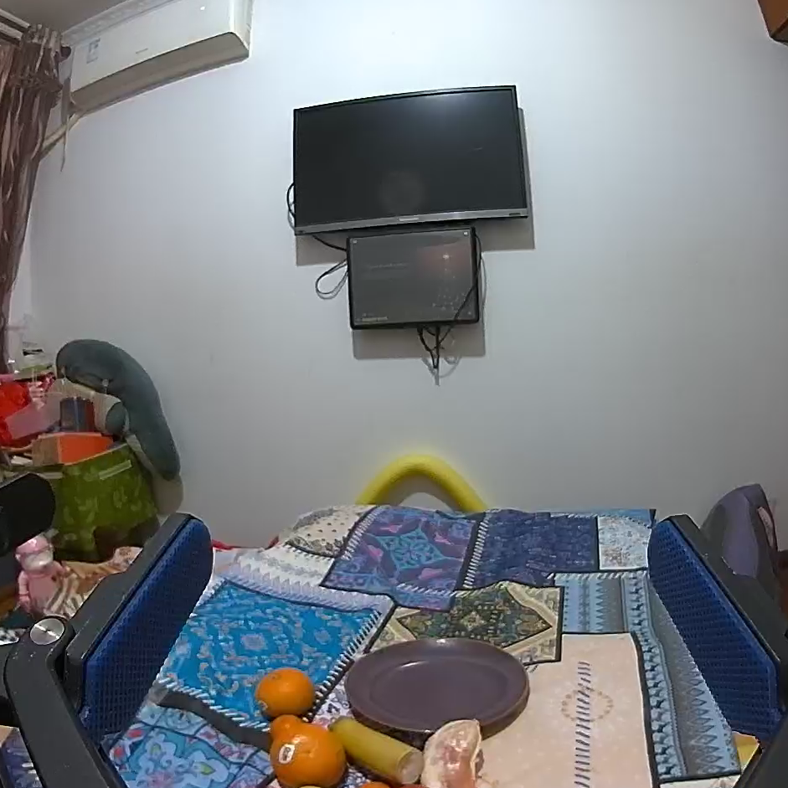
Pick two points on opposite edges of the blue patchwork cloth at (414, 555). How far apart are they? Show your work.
True size ≈ 19.1 cm
Endpoints: (349, 539), (462, 568)
Apparent size = √((462 − 349)² + (568 − 539)²) = 117 px
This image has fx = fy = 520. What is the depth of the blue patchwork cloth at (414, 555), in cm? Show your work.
Distance from the camera = focal length × true size ÷ apparent size = 520 × 19.1 ÷ 117 = 84.9 cm
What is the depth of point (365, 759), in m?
0.357
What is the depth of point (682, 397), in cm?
152.5
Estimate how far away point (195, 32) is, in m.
1.447
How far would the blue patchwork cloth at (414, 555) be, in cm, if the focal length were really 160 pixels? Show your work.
Distance from the camera = focal length × true size ÷ apparent size = 160 × 19.1 ÷ 117 = 26.1 cm
